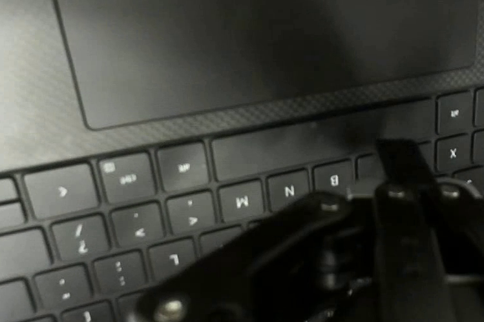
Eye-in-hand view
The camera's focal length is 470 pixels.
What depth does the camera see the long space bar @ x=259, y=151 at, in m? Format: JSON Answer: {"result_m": 0.177}
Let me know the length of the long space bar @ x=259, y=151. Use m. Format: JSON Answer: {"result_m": 0.093}
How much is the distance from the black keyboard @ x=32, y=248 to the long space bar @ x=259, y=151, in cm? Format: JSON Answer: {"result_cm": 8.3}
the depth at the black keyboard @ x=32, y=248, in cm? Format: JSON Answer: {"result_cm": 16.0}
